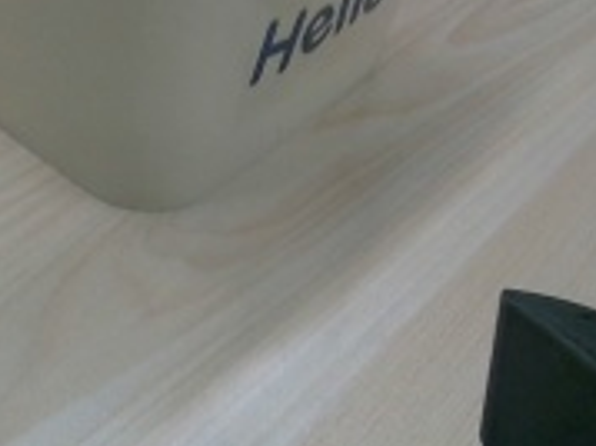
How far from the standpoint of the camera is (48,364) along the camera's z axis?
7.15 inches

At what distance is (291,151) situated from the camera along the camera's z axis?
257 mm

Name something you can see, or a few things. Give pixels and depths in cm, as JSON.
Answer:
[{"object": "bin", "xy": [124, 34], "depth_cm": 17.7}]

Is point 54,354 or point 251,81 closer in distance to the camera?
point 54,354

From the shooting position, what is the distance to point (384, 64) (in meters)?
0.302

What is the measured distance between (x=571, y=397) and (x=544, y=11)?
30.2 centimetres

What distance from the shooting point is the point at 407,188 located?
25.6 centimetres

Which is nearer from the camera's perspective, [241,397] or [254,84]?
[241,397]

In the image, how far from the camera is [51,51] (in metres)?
0.194

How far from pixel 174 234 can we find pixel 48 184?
0.045 meters

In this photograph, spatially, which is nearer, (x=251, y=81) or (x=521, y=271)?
(x=251, y=81)

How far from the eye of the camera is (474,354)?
0.703 feet

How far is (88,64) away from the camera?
18.8cm

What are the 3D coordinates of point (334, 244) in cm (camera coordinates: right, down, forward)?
(1.0, 0.7, 23.2)

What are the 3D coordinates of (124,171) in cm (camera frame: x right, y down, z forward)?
(-5.1, -1.5, 21.1)

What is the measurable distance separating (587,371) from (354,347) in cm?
12.6

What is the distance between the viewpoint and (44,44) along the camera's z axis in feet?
0.633

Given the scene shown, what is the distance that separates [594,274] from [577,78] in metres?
0.107
